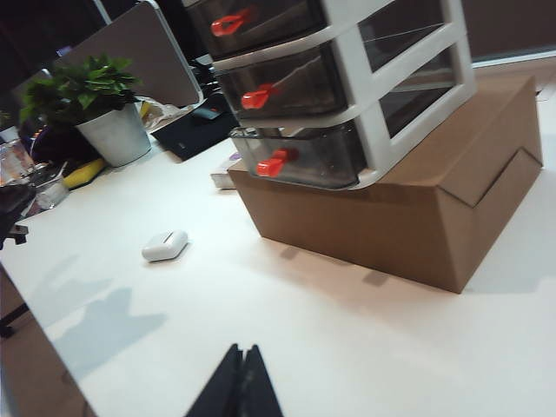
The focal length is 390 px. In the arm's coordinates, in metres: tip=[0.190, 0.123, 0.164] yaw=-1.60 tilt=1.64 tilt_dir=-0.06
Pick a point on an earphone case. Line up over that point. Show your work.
Earphone case: pixel (166, 246)
Spot straight below the gripper: below the picture
Error right in the picture ≈ -0.198 m
Error up in the picture ≈ 0.343 m
Picture right, in the arm's axes = (cos(yaw), sin(yaw)) = (cos(-1.60), sin(-1.60)) = (-0.029, -1.000)
Picture up, in the arm's axes = (-sin(yaw), cos(yaw)) = (1.000, -0.029)
Move = error right × picture right + error up × picture up = -0.198 × (-0.029, -1.000) + 0.343 × (1.000, -0.029) = (0.349, 0.188) m
Target = tip + move = (0.190, 0.123) + (0.349, 0.188) = (0.539, 0.311) m
Length of the move = √(0.349² + 0.188²) = 0.396 m
Lined up before moving (within 0.02 m)? 0.396 ≥ 0.02, so no
